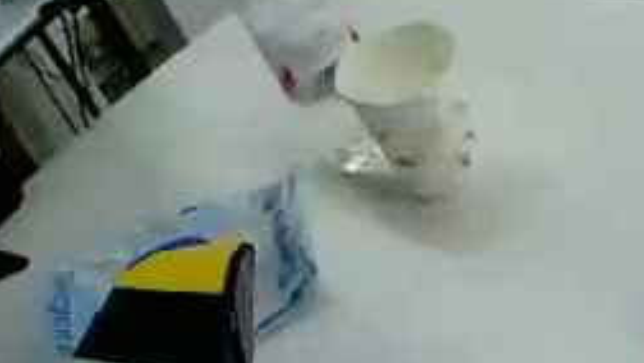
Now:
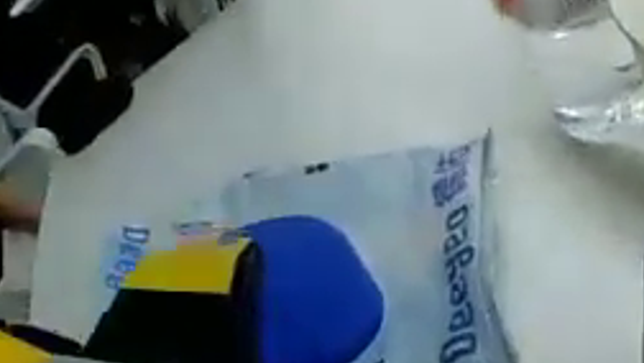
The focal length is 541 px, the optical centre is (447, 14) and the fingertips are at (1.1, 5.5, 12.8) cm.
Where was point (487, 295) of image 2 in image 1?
[299, 243]
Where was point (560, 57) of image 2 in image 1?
[324, 121]
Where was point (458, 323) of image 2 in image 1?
[286, 265]
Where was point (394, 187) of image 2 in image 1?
[242, 212]
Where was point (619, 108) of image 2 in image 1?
[360, 146]
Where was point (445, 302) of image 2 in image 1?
[278, 258]
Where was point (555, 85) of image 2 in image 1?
[324, 138]
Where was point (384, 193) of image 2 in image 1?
[236, 215]
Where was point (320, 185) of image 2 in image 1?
[193, 218]
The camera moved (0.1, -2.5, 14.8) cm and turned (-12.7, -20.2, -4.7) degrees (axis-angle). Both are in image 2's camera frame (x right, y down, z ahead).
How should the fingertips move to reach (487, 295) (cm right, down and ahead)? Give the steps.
In image 1: (299, 243)
Lens distortion: noticeable, but triangulation still works here
Corrected for the turn = (299, 243) rotated by (12.7, 20.2, 4.7) degrees = (485, 102)
Parallax in y = 102 - 295 = -193 px
Pixels from centre = 102 - 14 = 88 px
Depth = (focal length · move down - pixels from centre · move ahead) / parallax = (541 · (-2.5) - 88 · 14.8) / (-193) = (-1352.5 - 1302.4) / (-193) = -2654.9 / (-193) = 13.8 cm
Right of the camera ≈ 1.1 cm
Down from the camera ≈ 8.0 cm
From the fingertips = (right, down, depth) - fingertips = (1.1, 8.0, 13.8) - (1.1, 5.5, 12.8) = (0.0, 2.5, 1.0) cm
Is that point where the fingertips would close? no
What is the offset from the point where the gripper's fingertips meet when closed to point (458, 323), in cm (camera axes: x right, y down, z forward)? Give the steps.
In image 1: (286, 265)
Lens distortion: noticeable, but triangulation still works here
Corrected for the turn = (286, 265) rotated by (12.7, 20.2, 4.7) degrees = (473, 118)
Parallax in y = 118 - 323 = -205 px
Pixels from centre = 118 - 14 = 104 px
Depth = (focal length · move down - pixels from centre · move ahead) / parallax = (541 · (-2.5) - 104 · 14.8) / (-205) = (-1352.5 - 1539.2) / (-205) = -2891.7 / (-205) = 14.1 cm
Right of the camera ≈ 0.3 cm
Down from the camera ≈ 9.1 cm
From the fingertips = (right, down, depth) - fingertips = (0.3, 9.1, 14.1) - (1.1, 5.5, 12.8) = (-0.8, 3.6, 1.3) cm
Is that point where the fingertips would close? no
